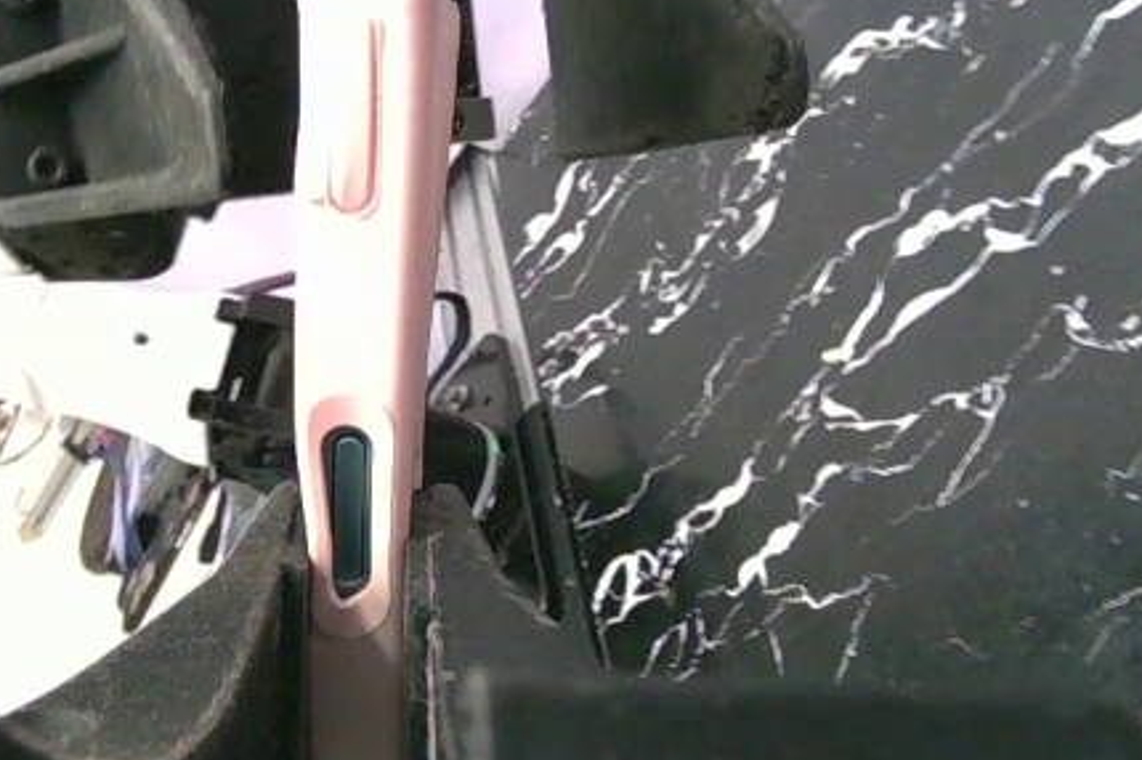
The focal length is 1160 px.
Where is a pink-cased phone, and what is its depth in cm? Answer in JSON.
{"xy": [389, 253], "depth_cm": 10.7}
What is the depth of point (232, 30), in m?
0.218
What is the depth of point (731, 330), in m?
0.450
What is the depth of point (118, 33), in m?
0.164
